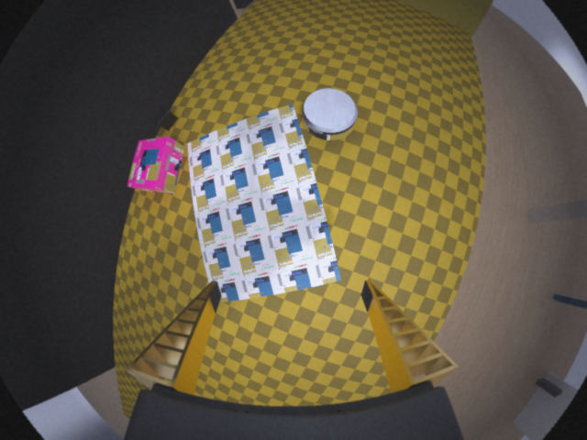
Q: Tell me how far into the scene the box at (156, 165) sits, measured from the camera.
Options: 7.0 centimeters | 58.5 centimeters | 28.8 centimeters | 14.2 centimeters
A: 28.8 centimeters
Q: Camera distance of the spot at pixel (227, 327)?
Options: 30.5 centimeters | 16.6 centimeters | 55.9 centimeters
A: 30.5 centimeters
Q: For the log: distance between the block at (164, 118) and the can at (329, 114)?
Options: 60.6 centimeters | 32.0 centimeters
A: 32.0 centimeters
